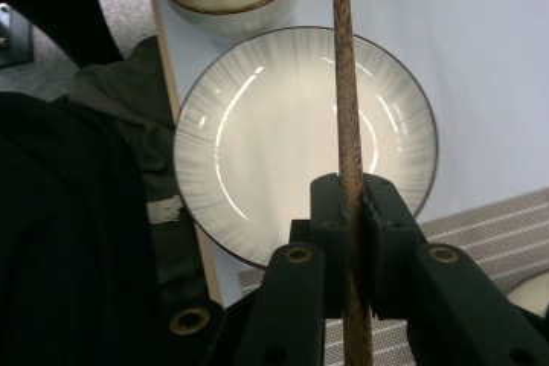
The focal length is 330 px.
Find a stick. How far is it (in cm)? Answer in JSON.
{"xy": [357, 317], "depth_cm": 8.4}
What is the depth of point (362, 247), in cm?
9.1
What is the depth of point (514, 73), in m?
0.283
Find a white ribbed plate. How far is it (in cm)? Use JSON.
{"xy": [256, 145], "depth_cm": 25.4}
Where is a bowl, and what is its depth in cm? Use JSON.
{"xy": [231, 20], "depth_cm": 23.4}
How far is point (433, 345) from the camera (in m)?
0.064
